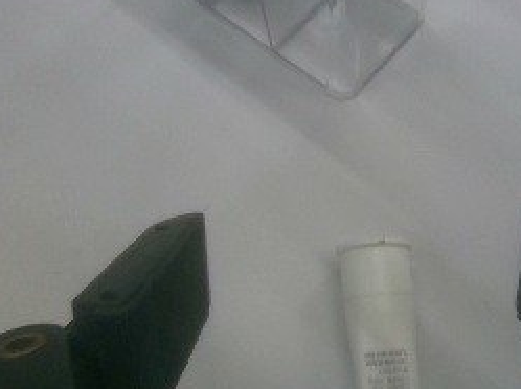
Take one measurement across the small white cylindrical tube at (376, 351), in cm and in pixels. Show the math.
Real size ~ 1.9 cm
Opposite edges: (352, 354), (414, 349)
Apparent size = sqrt((414 - 352)**2 + (354 - 349)**2) = 62 px
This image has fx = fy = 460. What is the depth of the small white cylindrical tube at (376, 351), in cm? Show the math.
Depth = focal length * real size / apparent size = 460 * 1.9 / 62 = 14.1 cm
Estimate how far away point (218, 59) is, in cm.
20.7
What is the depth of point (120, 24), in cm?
21.6
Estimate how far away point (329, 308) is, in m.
0.168
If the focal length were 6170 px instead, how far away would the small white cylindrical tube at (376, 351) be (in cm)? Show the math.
Depth = focal length * real size / apparent size = 6170 * 1.9 / 62 = 189.1 cm
